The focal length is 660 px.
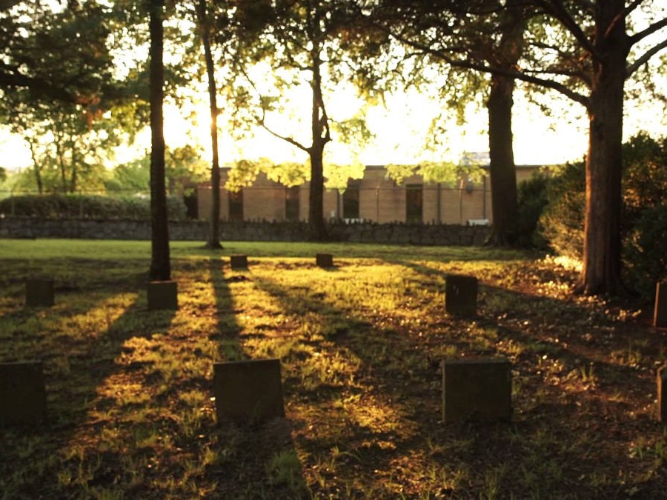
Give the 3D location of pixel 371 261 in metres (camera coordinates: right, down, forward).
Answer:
(0.96, 0.30, 16.69)

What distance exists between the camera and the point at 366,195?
41764 mm

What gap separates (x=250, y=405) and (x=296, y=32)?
6.15 meters

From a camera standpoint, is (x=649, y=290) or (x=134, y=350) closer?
(x=134, y=350)

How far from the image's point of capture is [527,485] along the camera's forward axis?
3477mm

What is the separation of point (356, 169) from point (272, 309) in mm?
26871

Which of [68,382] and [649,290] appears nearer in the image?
[68,382]

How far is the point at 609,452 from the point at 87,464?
3058 mm

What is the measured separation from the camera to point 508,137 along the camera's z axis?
20.5m

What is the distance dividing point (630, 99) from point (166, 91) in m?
10.7

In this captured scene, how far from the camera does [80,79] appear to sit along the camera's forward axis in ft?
47.5

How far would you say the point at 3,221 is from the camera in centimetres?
3078

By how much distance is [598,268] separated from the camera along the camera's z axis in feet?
30.2

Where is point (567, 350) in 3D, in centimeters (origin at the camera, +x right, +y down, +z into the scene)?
(231, 100, 650)

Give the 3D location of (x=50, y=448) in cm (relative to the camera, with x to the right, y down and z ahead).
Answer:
(-173, 121, 413)

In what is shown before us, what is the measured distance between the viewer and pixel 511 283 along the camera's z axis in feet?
38.2

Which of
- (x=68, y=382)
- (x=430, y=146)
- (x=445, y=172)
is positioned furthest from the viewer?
(x=445, y=172)

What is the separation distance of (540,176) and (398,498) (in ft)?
70.4

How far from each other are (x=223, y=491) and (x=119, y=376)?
2600mm

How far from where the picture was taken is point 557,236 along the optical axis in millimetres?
13067

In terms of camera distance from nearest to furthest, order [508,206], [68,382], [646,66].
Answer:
[68,382] < [646,66] < [508,206]

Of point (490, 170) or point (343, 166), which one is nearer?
point (490, 170)

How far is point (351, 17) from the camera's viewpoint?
28.3 feet
